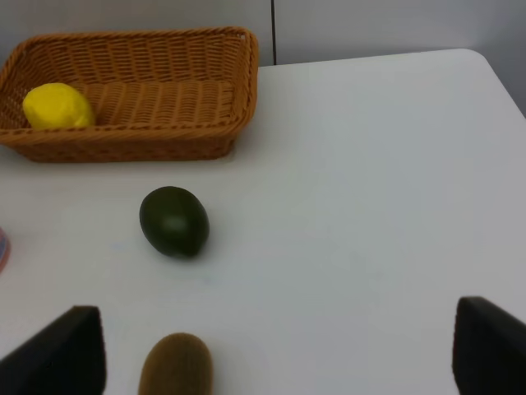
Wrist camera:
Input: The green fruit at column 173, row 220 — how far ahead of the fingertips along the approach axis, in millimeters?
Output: 291 millimeters
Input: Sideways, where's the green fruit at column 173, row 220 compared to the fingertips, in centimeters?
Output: left: 8.0 centimeters
